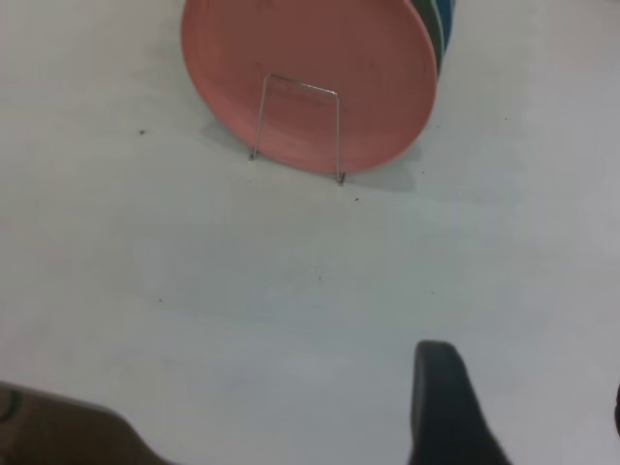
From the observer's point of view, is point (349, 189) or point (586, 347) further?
point (349, 189)

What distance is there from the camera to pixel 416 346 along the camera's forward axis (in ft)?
1.490

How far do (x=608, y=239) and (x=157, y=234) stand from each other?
15.23 inches

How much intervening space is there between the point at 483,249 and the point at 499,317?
0.205 ft

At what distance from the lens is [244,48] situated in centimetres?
48.5

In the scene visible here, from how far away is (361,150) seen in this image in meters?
0.522

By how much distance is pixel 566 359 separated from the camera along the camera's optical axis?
45.5cm

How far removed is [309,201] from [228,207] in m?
0.072

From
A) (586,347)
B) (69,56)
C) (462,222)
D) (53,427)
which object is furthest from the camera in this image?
(69,56)

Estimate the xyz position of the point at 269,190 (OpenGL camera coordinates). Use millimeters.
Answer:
(-31, 42, -524)

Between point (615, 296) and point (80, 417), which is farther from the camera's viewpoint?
point (615, 296)

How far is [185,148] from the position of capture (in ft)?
1.784

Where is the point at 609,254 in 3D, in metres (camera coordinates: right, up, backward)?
(0.260, -0.014, -0.507)

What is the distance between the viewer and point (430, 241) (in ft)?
1.656

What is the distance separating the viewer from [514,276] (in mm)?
491

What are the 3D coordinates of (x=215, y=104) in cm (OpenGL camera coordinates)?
(-7.8, 11.7, -52.0)

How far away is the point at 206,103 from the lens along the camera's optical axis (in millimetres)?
517

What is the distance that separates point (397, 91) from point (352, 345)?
20.2 centimetres

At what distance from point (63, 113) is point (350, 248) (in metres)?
0.299

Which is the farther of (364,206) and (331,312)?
(364,206)

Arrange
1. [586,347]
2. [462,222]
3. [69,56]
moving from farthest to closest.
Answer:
[69,56] > [462,222] > [586,347]

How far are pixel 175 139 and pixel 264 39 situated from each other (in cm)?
13.5

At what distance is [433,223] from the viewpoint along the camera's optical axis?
1.688 feet
